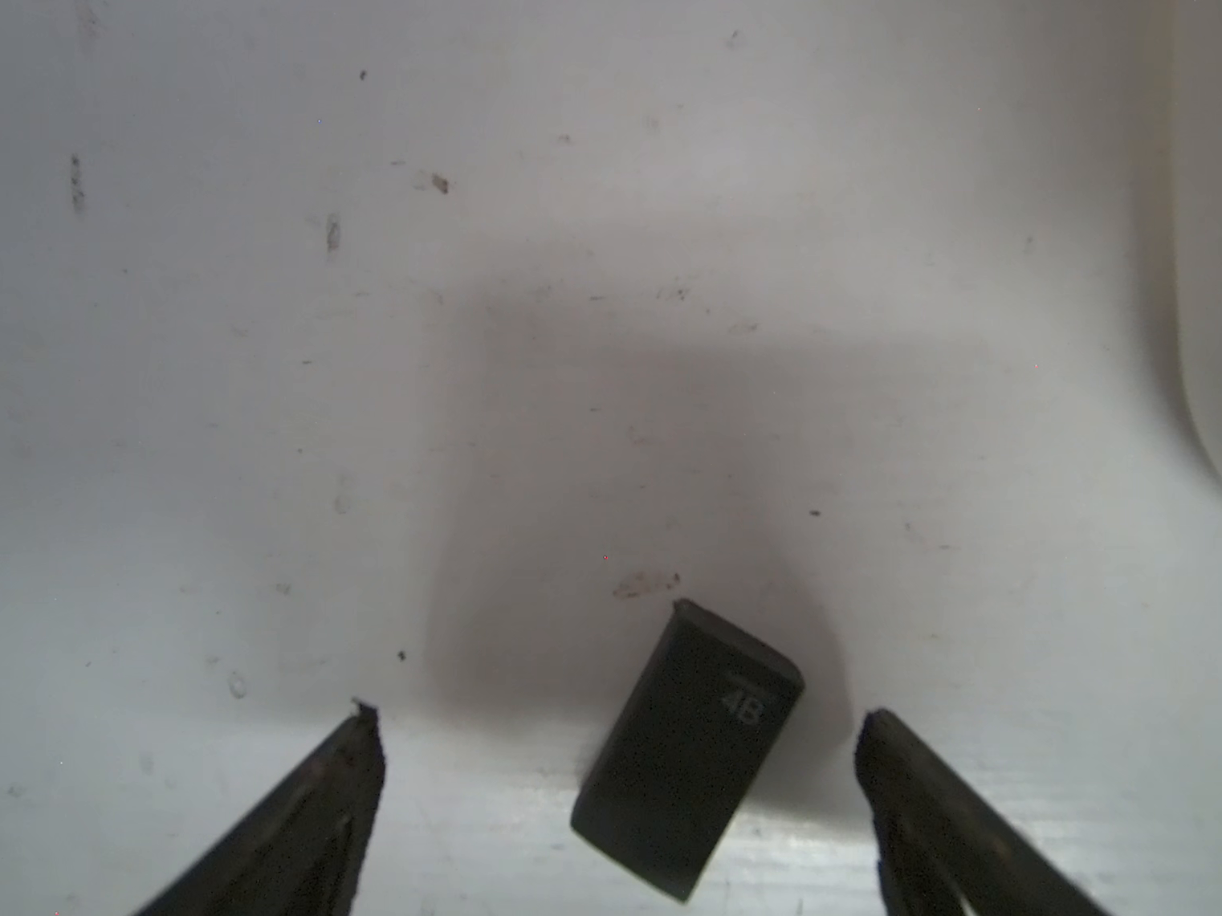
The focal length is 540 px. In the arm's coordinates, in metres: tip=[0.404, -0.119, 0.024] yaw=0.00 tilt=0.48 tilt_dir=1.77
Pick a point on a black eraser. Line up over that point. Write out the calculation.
Black eraser: pixel (685, 753)
Going straight down, the gripper lands at: (613, 725)
Error right in the image ≈ 0.013 m
Error up in the image ≈ -0.004 m
Image right, in the arm's axes = (cos(yaw), sin(yaw)) = (cos(0.00), sin(0.00)) = (1.000, 0.000)
Image up, in the arm's axes = (-sin(yaw), cos(yaw)) = (0.000, 1.000)
Move = error right × image right + error up × image up = 0.013 × (1.000, 0.000) + (-0.004) × (0.000, 1.000) = (0.013, -0.004) m
New position = tip + move = (0.404, -0.119) + (0.013, -0.004) = (0.417, -0.123) m
Length of the move = √(0.013² + (-0.004)²) = 0.014 m
Lined up to begin with (within 0.02 m)? 0.014 < 0.02, so yes
